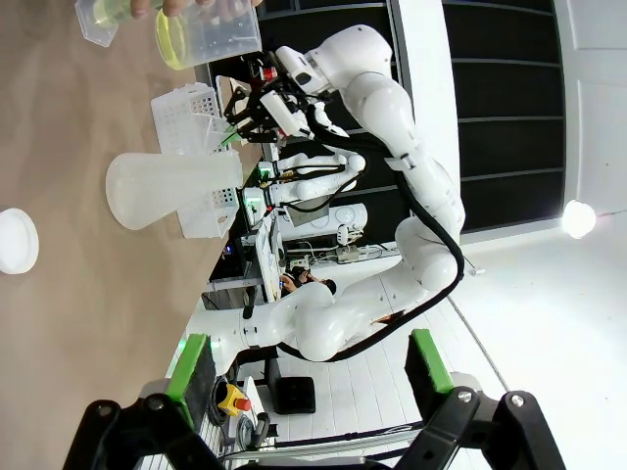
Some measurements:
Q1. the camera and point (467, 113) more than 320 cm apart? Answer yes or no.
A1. yes

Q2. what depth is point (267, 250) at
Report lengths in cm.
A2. 222.4 cm

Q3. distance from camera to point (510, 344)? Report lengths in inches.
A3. 119.9 in

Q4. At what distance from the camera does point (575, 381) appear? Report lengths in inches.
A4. 94.1 in

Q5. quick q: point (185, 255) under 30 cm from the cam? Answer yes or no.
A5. no

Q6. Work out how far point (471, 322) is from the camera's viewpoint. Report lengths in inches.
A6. 137.1 in

